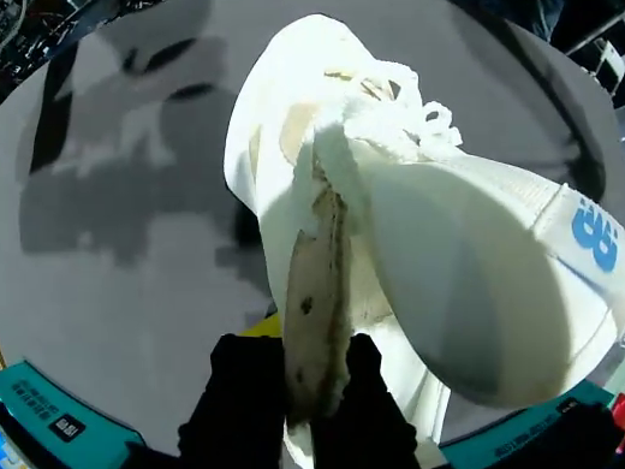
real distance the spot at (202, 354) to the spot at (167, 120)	9 inches
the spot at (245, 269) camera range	8 inches
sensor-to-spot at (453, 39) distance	8 inches
